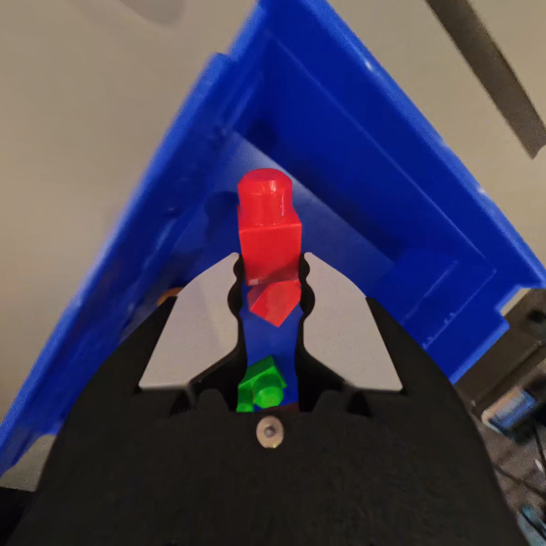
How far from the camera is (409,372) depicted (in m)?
0.066

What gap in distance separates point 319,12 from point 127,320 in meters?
0.220

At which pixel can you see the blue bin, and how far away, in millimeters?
(369, 153), 130 millimeters

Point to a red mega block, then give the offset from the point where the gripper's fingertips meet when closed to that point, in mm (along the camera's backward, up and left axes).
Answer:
[268,233], offset (29, 10, 1)

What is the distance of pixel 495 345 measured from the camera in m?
1.019

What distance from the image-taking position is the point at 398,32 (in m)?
0.173

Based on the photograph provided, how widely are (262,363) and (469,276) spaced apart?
0.193 m

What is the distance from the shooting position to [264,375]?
225 millimetres

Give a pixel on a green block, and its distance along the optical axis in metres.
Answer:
(263, 387), 0.210 metres

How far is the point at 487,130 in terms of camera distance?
0.682 ft

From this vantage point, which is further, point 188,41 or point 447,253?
point 447,253

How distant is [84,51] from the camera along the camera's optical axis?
0.480 feet

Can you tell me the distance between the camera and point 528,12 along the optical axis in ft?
0.599

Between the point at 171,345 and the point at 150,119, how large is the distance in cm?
17.0

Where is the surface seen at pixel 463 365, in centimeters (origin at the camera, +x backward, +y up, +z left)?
(-15.2, -6.2, -12.6)

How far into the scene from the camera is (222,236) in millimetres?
196

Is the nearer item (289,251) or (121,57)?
(289,251)

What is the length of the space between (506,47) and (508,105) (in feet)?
0.142

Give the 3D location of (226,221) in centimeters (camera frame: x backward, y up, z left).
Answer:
(-19.3, 4.3, 3.9)

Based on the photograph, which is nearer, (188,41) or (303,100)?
(303,100)
